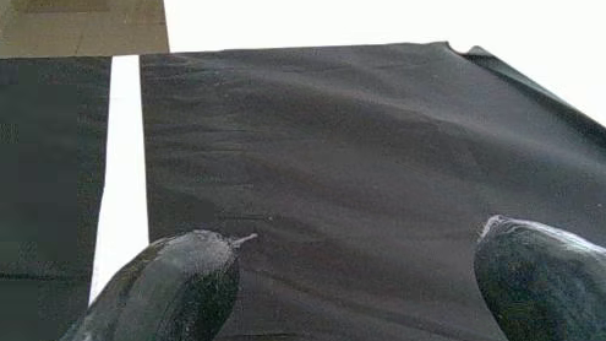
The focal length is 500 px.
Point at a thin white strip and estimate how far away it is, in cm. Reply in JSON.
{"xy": [121, 173], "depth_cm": 32.2}
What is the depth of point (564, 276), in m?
0.071
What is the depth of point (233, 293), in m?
0.096
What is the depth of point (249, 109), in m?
0.400
